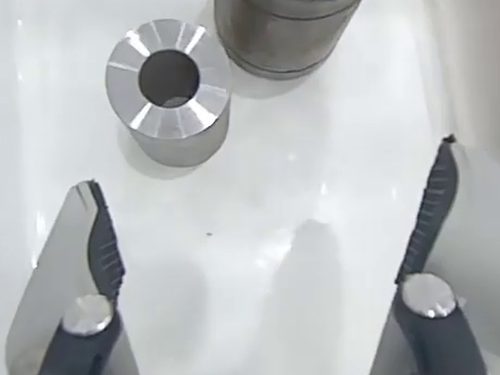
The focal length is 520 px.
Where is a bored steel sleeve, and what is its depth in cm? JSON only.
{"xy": [167, 75], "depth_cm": 16.0}
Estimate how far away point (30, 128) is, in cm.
20.0
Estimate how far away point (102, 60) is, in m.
0.205
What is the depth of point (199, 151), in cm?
18.0
